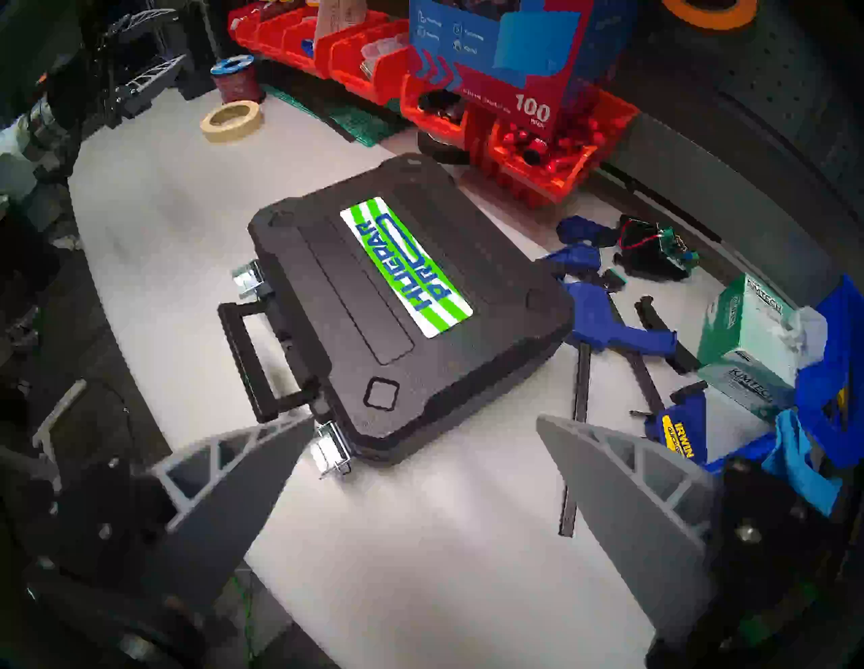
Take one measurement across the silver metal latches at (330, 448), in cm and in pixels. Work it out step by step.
Actual span ≈ 3.9 cm
Edges: (328, 421), (333, 470)
Span in pixels = √((333 − 328)² + (470 − 421)²) = 49 px
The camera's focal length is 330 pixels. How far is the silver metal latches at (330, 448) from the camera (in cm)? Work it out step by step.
Distance from the camera = focal length × actual span / span in pixels = 330 × 3.9 / 49 = 26.3 cm
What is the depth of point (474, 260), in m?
0.279
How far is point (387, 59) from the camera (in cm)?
38.5
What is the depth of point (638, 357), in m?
0.344
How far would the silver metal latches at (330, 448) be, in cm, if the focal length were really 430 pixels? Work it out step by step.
Distance from the camera = focal length × actual span / span in pixels = 430 × 3.9 / 49 = 34.2 cm
